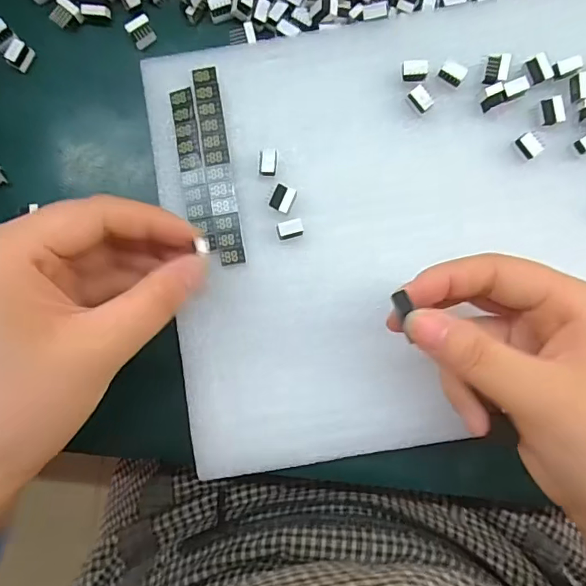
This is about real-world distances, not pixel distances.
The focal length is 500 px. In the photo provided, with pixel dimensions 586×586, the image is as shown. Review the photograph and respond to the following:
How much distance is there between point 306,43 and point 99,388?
19.2cm

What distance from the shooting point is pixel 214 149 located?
0.247 m

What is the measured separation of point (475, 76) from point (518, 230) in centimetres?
7.8

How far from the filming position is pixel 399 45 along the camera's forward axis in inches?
9.79

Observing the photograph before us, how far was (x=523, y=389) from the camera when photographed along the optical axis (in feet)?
0.584

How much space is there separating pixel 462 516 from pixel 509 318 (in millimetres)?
195

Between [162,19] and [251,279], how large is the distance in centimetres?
14.8

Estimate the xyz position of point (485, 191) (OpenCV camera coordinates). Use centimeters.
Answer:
(9.5, -5.0, 24.6)

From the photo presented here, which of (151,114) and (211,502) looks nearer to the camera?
(151,114)

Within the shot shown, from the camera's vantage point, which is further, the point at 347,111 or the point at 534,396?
the point at 347,111

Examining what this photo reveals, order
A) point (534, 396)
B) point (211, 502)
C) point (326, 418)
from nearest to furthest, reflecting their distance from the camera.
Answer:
point (534, 396) < point (326, 418) < point (211, 502)

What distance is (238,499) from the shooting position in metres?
0.343

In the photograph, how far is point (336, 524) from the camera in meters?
0.300

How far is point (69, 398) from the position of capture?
0.182 m

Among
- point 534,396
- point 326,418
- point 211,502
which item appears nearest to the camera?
point 534,396

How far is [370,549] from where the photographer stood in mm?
288

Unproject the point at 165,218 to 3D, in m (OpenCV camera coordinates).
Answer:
(-0.050, -0.029, 0.197)

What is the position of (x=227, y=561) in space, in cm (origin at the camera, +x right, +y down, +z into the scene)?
(-3.9, 15.7, 29.2)

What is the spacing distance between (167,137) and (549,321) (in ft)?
0.638

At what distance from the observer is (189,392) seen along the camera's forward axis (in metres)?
0.244

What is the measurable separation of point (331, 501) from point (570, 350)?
19.5 cm

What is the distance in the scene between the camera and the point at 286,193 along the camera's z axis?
24.1cm

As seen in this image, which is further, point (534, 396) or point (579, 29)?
point (579, 29)
